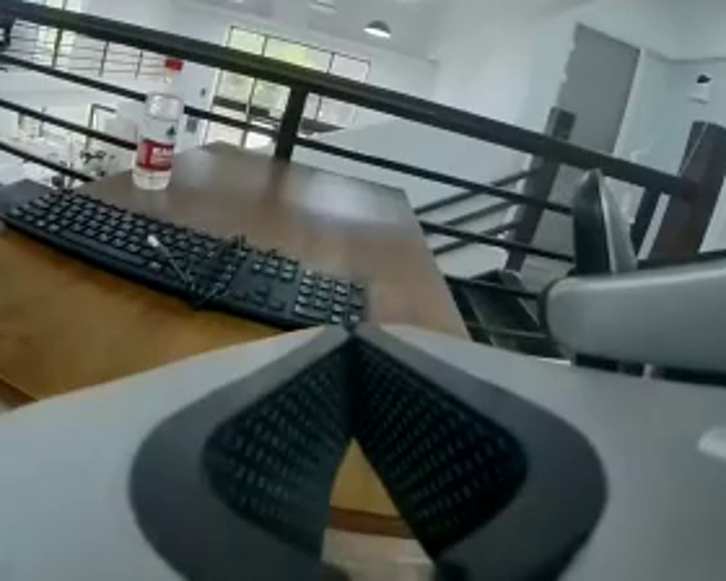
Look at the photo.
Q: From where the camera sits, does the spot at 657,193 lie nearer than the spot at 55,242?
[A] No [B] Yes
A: A
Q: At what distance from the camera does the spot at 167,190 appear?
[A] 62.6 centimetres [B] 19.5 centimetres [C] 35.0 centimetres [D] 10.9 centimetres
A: A
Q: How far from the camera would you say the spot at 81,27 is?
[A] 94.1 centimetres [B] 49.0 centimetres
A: A
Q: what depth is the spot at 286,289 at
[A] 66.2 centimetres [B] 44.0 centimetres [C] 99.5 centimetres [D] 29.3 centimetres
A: B
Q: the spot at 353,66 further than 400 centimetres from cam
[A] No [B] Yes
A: B
